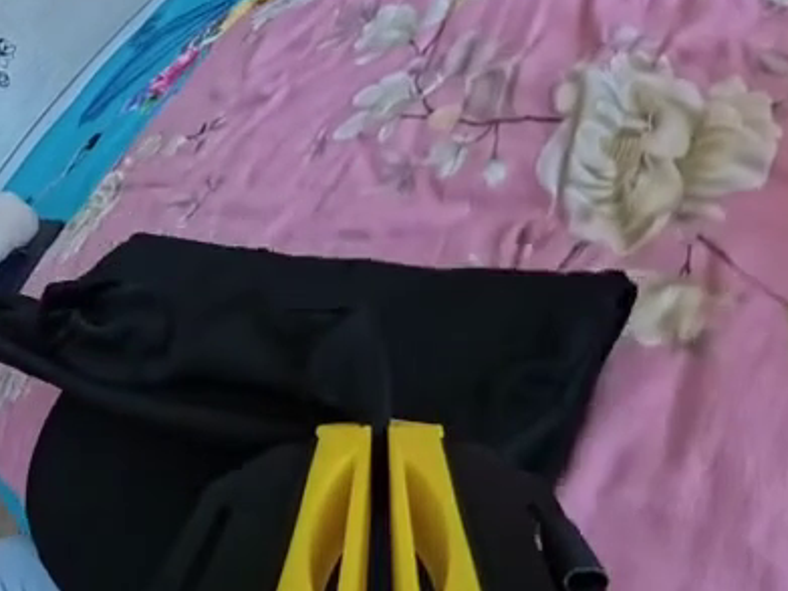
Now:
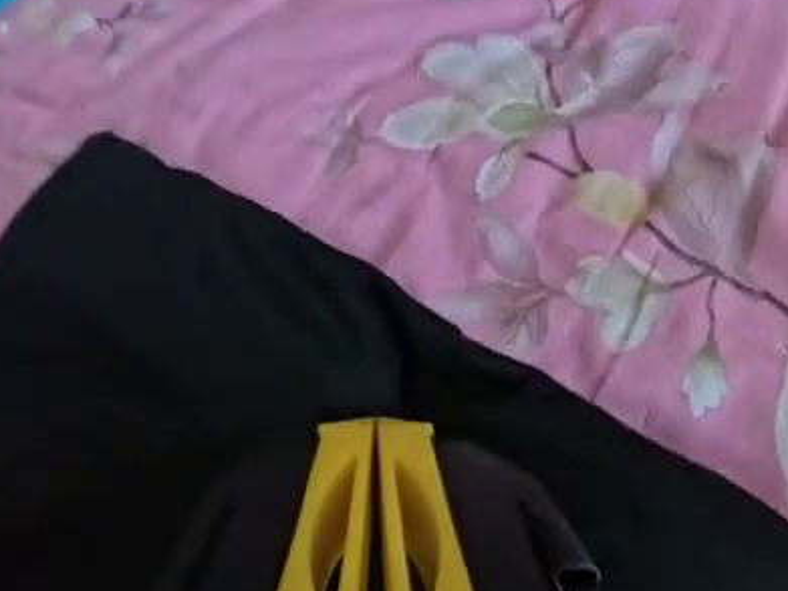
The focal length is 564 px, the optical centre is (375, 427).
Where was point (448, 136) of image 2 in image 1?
[366, 126]
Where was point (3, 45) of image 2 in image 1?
[131, 167]
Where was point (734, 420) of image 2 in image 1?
[514, 180]
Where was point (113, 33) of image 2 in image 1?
[198, 140]
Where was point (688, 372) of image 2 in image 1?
[485, 170]
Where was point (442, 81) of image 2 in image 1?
[362, 104]
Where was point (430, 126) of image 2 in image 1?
[357, 125]
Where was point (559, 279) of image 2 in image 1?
[419, 160]
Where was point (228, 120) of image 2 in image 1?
[262, 157]
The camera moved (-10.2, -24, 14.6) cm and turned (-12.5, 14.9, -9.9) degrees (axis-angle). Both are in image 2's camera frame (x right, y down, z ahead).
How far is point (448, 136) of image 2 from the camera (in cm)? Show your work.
Same point in image 1: (366, 126)
Lens distortion: too large to triangulate
Depth ~ 25.0 cm
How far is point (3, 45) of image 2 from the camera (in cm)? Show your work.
Same point in image 1: (131, 167)
Lens distortion: too large to triangulate
Depth ~ 36.9 cm
